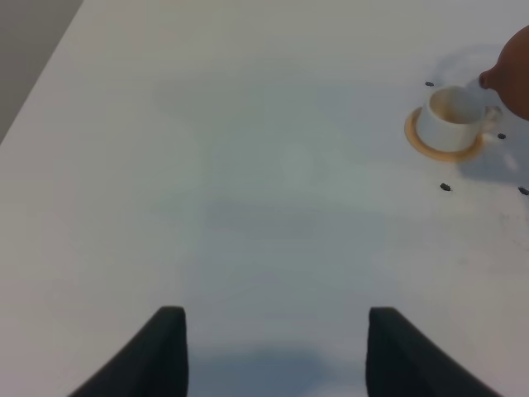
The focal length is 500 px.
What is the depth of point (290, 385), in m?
0.316
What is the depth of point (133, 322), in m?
0.342
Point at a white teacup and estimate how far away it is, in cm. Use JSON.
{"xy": [452, 119], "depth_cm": 45.3}
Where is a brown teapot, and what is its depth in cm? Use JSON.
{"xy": [507, 78], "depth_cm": 37.3}
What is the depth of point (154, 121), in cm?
46.8
